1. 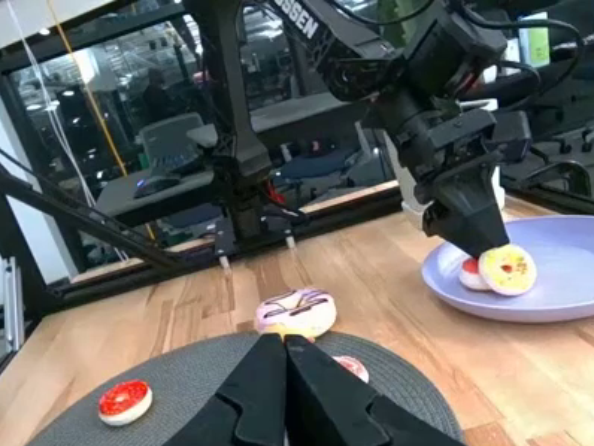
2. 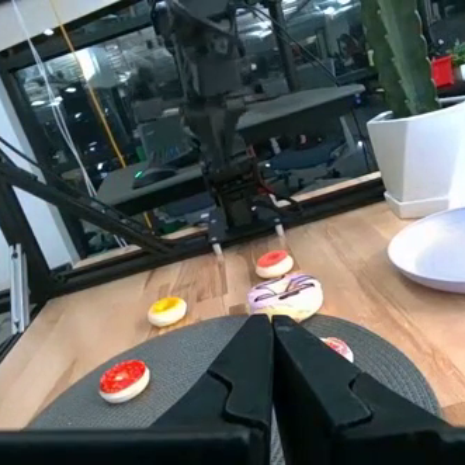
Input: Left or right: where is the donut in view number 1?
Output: left
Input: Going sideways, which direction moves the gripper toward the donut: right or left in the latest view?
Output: left
